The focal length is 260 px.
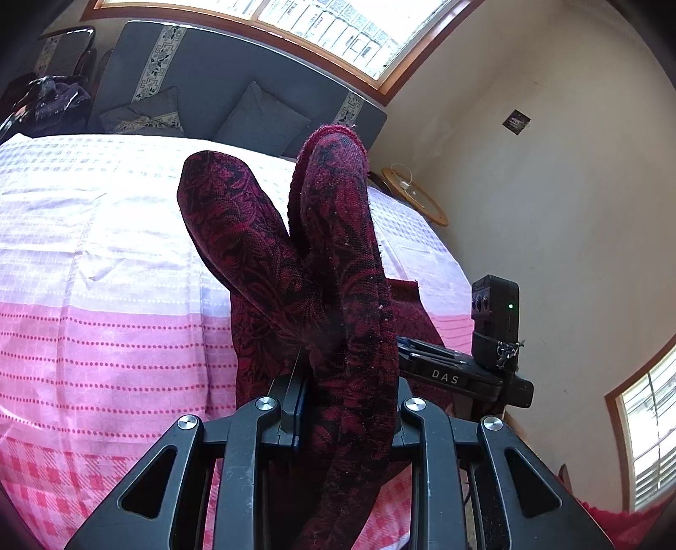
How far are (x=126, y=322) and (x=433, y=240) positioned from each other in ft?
2.71

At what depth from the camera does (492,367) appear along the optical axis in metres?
0.18

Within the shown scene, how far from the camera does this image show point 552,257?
3.889ft

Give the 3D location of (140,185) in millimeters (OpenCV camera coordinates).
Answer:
(-288, -146, 275)

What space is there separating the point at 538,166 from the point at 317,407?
6.291 ft

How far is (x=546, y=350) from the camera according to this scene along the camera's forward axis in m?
1.20

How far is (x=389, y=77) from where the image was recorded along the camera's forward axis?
1.27 metres

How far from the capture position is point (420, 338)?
35.0cm

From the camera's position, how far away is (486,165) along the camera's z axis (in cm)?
150.3

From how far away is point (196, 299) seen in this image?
0.799ft

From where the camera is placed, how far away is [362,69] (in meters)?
1.26

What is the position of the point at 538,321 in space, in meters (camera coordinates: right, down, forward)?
(1.243, 0.221, 1.259)

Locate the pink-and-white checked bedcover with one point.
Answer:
[106, 271]

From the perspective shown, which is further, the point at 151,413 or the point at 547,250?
the point at 547,250

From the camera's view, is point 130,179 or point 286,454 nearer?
point 286,454

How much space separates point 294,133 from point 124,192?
1.02 m

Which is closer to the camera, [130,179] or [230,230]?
[230,230]

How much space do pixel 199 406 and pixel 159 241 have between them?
0.637ft
